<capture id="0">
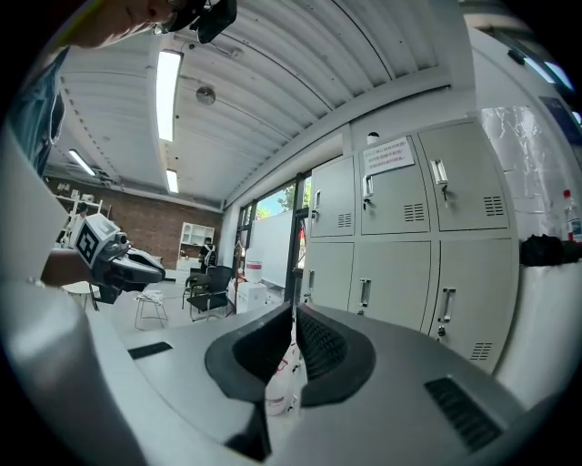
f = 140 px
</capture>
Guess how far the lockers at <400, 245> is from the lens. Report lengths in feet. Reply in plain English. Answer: It's roughly 1.4 ft from the lens.
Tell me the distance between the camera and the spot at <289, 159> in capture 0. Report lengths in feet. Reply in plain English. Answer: The spot at <289, 159> in capture 0 sits about 6.5 ft away.
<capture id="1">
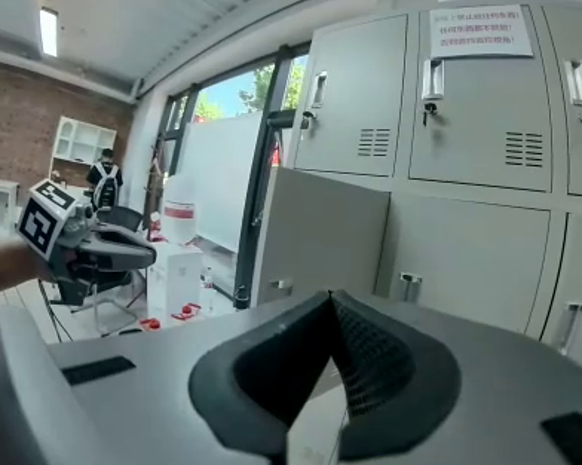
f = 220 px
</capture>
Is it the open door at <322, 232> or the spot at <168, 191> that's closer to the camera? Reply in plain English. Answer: I'd say the open door at <322, 232>.
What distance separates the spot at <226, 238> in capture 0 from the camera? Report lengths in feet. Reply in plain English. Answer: About 13.0 ft.
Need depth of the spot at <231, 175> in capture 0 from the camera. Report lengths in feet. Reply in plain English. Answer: The camera is 9.8 ft from the spot at <231, 175> in capture 0.
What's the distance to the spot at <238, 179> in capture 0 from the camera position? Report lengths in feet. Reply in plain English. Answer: Maybe 10.4 ft.
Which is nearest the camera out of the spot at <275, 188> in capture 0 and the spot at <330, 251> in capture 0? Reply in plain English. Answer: The spot at <330, 251> in capture 0 is closer to the camera.
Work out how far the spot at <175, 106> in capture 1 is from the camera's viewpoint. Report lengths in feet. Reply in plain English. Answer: About 10.7 ft.
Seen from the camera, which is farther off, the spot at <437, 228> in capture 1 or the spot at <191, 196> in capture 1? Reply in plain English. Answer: The spot at <191, 196> in capture 1 is the farther one.
